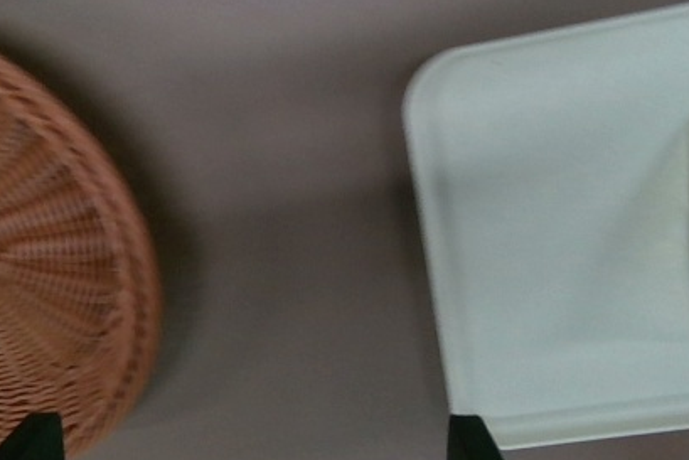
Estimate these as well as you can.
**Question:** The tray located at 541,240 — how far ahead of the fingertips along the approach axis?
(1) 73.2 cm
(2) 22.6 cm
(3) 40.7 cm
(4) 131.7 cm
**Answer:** 2

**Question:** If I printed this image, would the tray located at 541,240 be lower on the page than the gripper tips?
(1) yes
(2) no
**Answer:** 2

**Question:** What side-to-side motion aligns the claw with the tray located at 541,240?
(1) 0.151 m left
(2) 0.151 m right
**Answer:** 2

